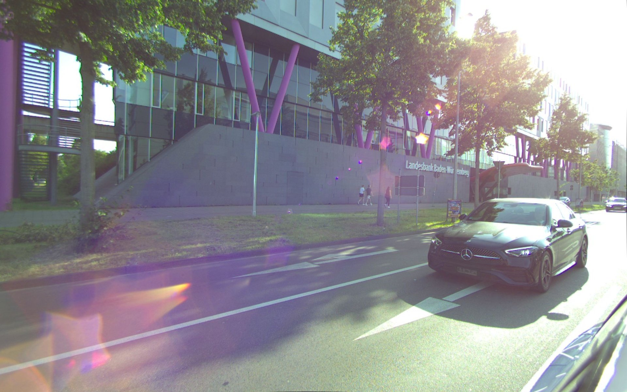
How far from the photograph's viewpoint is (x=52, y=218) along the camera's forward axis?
1256 cm

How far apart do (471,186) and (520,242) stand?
42704mm

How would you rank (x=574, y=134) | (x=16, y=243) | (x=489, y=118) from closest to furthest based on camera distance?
1. (x=16, y=243)
2. (x=489, y=118)
3. (x=574, y=134)

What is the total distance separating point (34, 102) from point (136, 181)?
1144cm

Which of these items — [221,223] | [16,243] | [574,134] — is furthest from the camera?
[574,134]

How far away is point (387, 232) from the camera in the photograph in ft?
37.9

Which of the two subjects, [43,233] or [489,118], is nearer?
[43,233]

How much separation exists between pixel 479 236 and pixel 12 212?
1757 centimetres

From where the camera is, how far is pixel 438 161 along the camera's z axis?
37.8m

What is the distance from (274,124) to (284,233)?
16.3 m

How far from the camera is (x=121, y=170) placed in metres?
19.2

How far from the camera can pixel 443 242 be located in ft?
19.2

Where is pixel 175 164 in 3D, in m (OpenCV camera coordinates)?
(-7.69, -1.55, 18.66)

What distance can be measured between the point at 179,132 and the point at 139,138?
8.57ft

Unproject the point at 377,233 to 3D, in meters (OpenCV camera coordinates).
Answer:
(2.35, 1.36, 11.07)

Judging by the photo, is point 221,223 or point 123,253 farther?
point 221,223

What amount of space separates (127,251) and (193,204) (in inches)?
492

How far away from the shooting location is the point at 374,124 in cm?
1693

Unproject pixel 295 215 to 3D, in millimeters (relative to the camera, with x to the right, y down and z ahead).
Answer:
(-665, 1092, 15972)

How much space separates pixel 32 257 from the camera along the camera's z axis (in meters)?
6.41

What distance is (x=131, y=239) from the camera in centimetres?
874

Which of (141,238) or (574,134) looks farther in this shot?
(574,134)

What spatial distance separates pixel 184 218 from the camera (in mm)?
13073
